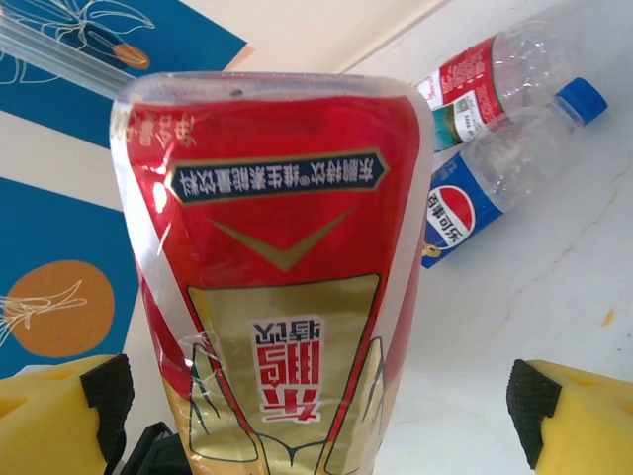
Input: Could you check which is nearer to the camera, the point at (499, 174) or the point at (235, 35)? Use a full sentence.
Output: Depth-wise, of the point at (499, 174) and the point at (235, 35), the nearer is the point at (499, 174).
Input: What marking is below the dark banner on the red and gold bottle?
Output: There is a gold V-shaped mark below the dark banner.
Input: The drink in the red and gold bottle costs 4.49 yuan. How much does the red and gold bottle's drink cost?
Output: The drink in the red and gold bottle costs 4.49 yuan.
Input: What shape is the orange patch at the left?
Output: The orange patch at the left is roughly round.
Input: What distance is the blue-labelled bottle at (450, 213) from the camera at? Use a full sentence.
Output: The blue-labelled bottle at (450, 213) lies at roughly 30.4 centimeters from the camera.
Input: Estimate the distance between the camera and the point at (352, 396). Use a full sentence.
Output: The photo places the point at (352, 396) at a depth of 9.7 centimeters.
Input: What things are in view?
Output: In view are a large red and gold drink bottle, a Pepsi bottle with a blue cap, another clear bottle with a red label, blue panels with orange patches and line drawings, and yellow and black gripper fingers.
